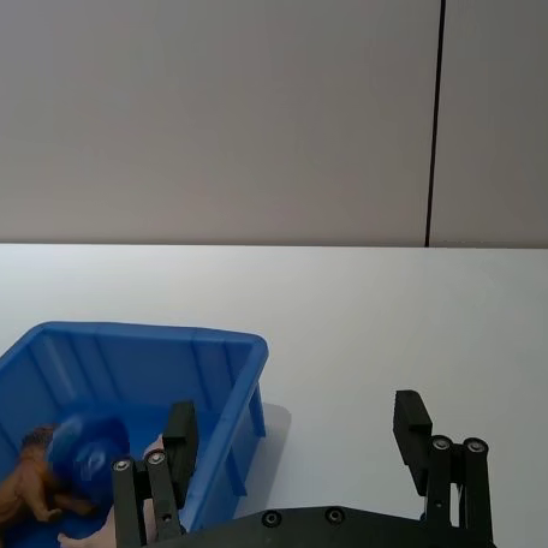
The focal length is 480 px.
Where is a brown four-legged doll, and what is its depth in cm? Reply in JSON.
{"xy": [0, 512], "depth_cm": 26.6}
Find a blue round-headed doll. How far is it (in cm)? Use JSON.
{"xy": [78, 451], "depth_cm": 27.6}
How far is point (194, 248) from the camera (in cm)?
57.7
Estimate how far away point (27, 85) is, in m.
0.518
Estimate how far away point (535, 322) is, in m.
0.401
